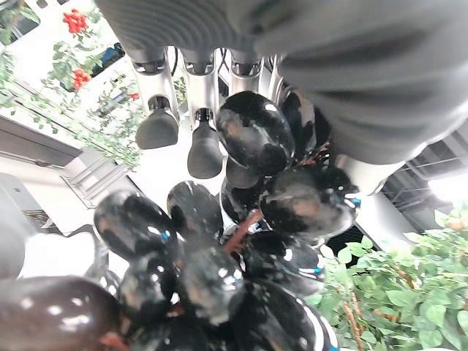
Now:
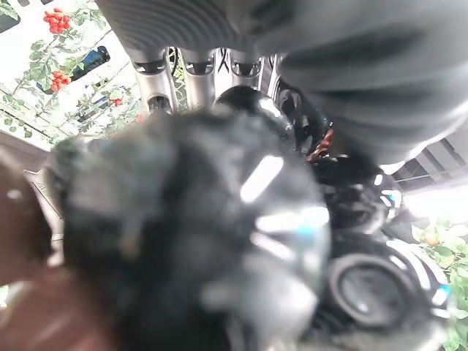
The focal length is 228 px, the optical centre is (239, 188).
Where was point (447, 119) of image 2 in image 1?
on the gripper
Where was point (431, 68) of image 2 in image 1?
on the gripper
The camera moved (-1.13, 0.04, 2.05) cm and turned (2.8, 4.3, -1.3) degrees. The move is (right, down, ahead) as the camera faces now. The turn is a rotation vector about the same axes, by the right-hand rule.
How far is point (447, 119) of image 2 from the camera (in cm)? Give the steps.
In image 1: it moves with the camera, so can't triangulate
Depth ≈ 5.6 cm
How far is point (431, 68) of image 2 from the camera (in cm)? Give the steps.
In image 1: it moves with the camera, so can't triangulate
Depth ≈ 4.9 cm
